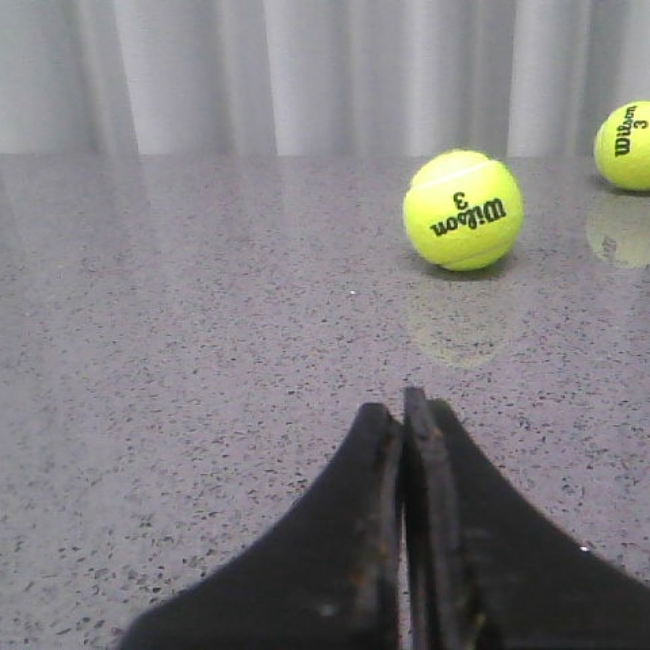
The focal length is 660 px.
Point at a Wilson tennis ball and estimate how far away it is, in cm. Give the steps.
Pixel: (463, 209)
Edge pixels: (402, 210), (523, 210)
Apparent size = 523 − 402 = 121 px
Actual size ≈ 6.7 cm
Distance = focal length × actual size / apparent size = 660 × 6.7 / 121 = 36.5 cm
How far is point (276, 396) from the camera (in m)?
0.275
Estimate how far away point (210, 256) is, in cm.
41.9
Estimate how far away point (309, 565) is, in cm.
6.9
